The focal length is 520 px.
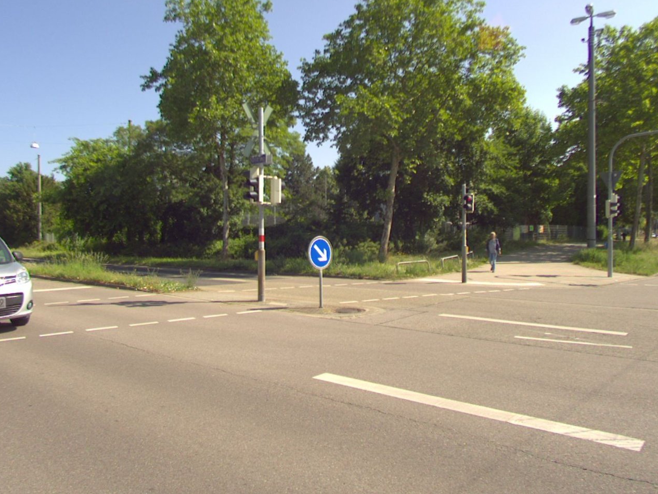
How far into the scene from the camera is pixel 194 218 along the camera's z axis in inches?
1484

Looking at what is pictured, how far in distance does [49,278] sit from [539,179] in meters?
33.7

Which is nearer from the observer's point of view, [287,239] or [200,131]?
[200,131]

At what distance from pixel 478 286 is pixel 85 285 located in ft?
40.9

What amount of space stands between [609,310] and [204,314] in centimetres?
798

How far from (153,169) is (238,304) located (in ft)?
81.0

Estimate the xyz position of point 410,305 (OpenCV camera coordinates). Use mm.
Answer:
(1676, 1195, 11077)

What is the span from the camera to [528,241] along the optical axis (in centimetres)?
3886

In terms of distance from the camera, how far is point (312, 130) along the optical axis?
2437 cm

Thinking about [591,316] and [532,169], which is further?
[532,169]

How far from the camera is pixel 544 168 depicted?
40536 mm

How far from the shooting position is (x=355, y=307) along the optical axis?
10661 mm

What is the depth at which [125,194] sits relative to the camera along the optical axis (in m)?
37.1

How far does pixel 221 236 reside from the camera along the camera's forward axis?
1334 inches

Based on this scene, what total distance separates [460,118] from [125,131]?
26.3 m

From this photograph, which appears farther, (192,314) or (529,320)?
(192,314)

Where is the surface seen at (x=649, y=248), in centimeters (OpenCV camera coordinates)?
(1930, 6, 3283)

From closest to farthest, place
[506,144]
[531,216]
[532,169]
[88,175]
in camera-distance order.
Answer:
1. [88,175]
2. [506,144]
3. [532,169]
4. [531,216]

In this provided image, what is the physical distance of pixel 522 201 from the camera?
36305 mm

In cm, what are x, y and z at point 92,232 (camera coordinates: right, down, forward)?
(-1628, -94, 3473)

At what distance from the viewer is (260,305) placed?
11.1 meters

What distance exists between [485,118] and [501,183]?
16.3m

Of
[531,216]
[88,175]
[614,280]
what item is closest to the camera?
[614,280]
